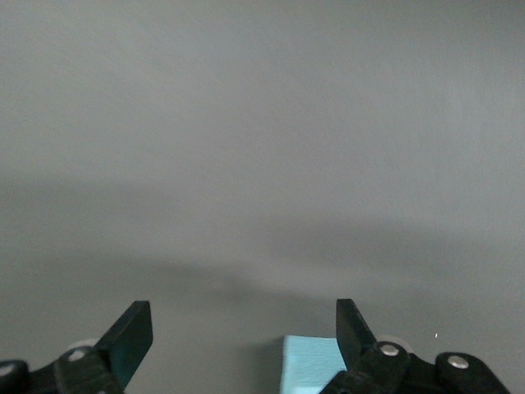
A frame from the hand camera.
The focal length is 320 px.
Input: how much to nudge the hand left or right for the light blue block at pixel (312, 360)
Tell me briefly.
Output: 5.1 centimetres right, approximately.
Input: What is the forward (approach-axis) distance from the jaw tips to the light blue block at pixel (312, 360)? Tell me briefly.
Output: About 9.7 centimetres.
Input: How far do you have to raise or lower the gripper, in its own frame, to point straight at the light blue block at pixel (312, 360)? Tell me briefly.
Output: Nudge it 8.2 centimetres down.
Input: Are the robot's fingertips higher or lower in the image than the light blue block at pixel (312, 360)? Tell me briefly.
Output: In the image, the robot's fingertips appear higher than the light blue block at pixel (312, 360).
